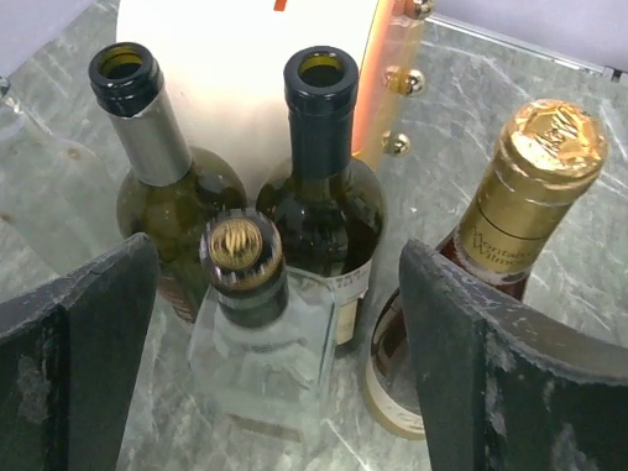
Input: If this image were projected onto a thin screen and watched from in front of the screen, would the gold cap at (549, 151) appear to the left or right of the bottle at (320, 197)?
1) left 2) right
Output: 2
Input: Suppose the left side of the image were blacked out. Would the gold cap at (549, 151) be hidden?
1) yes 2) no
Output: 2
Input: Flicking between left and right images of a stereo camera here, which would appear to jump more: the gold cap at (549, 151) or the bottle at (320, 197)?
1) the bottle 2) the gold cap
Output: 2
